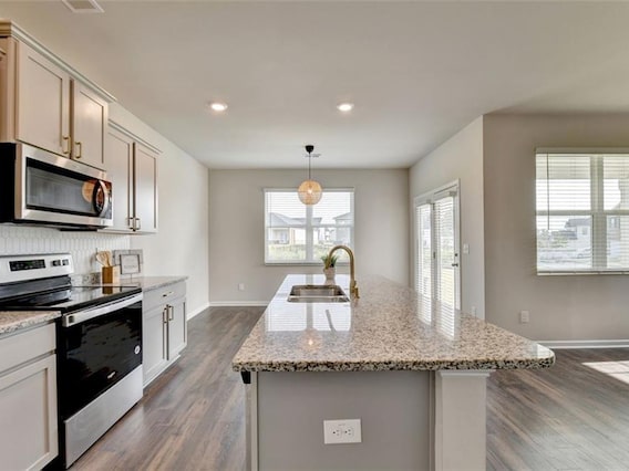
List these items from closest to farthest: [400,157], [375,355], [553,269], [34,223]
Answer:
1. [375,355]
2. [34,223]
3. [553,269]
4. [400,157]

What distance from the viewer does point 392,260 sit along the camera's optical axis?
6806 mm

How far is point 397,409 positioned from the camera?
1192 millimetres

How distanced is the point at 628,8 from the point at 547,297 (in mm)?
2803

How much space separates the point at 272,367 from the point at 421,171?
18.3 ft

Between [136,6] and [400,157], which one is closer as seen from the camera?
[136,6]

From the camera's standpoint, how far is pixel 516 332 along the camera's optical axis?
13.1 feet

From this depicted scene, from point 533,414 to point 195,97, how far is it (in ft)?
12.1

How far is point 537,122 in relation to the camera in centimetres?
406

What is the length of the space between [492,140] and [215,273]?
4.89 metres

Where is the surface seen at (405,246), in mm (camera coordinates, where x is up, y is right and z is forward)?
(-196, 1700, 6827)

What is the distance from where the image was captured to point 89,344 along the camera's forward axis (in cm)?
200

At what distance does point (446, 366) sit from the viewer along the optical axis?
1059 mm

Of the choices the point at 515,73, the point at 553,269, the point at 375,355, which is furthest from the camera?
the point at 553,269

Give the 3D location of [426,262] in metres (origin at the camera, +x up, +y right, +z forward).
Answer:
(-0.44, 1.82, 5.94)

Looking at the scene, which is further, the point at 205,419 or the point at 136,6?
the point at 205,419

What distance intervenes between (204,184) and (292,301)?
186 inches

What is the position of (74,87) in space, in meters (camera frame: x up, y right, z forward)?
(0.93, -1.51, 2.21)

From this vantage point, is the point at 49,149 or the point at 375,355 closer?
the point at 375,355

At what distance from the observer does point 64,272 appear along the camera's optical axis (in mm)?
2546

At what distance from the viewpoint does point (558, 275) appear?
401cm

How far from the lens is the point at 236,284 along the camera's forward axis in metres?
6.63

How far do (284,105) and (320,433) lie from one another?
121 inches
